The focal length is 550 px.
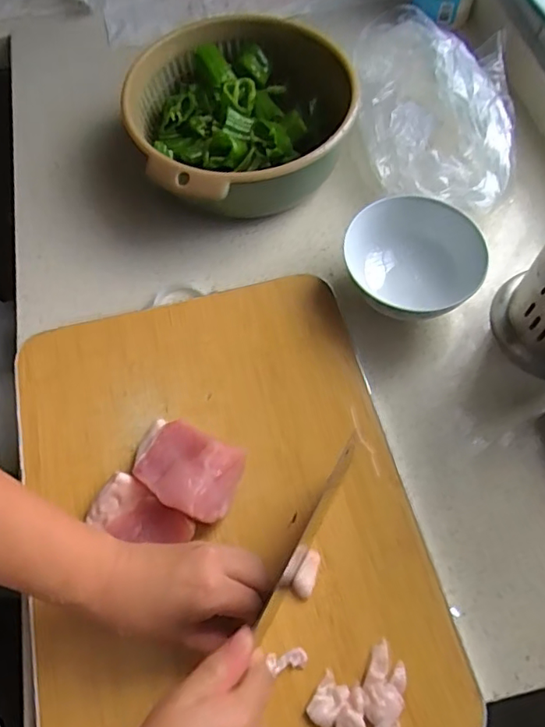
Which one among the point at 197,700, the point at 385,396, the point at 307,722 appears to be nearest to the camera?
the point at 197,700

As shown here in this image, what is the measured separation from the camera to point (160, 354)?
0.499m

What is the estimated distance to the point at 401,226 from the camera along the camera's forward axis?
0.519 m

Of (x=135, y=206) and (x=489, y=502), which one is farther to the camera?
(x=135, y=206)

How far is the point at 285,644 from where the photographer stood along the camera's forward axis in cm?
39.1

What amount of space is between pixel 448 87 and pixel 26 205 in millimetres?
462

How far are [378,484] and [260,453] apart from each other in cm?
9.9

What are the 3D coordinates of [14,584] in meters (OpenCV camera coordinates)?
(-0.153, 0.131, 0.327)

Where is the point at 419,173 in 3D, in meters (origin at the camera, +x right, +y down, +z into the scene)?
(0.149, -0.193, 0.561)

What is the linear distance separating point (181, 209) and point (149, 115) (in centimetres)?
11.7

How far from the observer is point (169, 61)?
0.599m

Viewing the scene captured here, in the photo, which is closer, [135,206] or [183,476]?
[183,476]

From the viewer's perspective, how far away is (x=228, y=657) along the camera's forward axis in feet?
1.003

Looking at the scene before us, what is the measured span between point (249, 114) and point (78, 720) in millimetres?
564

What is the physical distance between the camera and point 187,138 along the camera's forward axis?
1.969 ft

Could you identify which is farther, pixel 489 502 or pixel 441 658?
pixel 489 502

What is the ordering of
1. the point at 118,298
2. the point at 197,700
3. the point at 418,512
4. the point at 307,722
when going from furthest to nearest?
1. the point at 118,298
2. the point at 418,512
3. the point at 307,722
4. the point at 197,700

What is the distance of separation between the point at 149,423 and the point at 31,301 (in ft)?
0.642

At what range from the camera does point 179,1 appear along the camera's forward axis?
0.774m

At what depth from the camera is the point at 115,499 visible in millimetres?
421

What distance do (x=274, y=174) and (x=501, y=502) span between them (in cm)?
34.3

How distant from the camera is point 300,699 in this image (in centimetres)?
37.6

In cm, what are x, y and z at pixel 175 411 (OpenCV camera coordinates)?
(-8.3, 4.1, 47.5)
